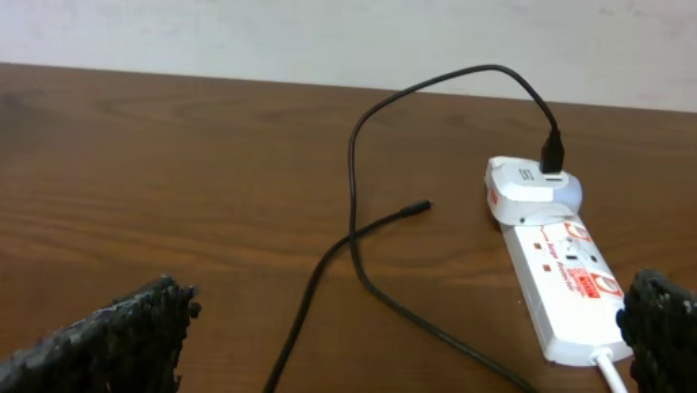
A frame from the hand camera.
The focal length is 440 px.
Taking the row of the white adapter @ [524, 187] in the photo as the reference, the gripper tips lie below it.
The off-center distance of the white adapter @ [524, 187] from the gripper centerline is 100 millimetres right.
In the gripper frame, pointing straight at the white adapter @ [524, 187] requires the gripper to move down.
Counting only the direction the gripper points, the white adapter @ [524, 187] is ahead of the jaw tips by 233 millimetres.
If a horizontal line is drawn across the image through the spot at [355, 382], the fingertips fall above it.
